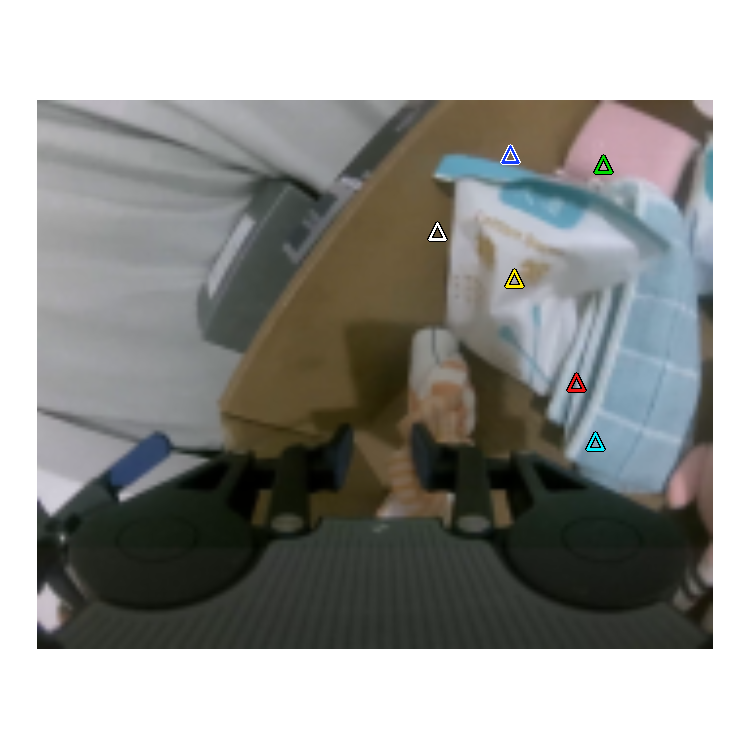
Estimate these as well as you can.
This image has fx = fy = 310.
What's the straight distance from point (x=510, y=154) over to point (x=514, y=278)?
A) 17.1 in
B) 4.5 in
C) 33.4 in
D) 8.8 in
B)
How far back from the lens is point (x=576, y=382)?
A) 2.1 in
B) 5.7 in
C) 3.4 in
B)
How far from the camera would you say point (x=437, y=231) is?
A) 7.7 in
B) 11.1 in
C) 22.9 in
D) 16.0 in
A)
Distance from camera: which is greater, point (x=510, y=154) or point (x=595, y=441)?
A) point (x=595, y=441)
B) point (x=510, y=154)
B)
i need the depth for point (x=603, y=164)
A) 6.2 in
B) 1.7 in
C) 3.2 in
A)
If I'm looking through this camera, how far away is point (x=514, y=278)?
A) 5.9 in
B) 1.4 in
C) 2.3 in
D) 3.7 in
A)
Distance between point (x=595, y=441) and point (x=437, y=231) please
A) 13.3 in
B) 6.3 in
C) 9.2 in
B)
